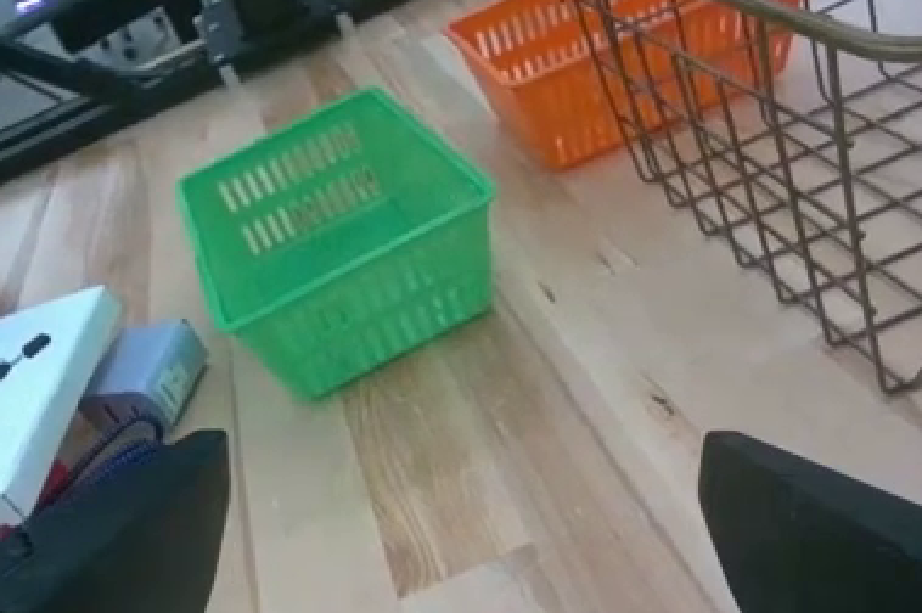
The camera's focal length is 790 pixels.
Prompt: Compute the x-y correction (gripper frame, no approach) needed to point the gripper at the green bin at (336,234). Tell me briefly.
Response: Shift 0.040 meters left and 0.046 meters down.

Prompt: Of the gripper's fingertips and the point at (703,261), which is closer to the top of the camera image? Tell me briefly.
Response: The point at (703,261) is nearer the top of the camera image than the gripper's fingertips.

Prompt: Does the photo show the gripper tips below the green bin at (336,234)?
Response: Yes.

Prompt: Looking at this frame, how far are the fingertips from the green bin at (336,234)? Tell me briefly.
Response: 0.313 meters away.

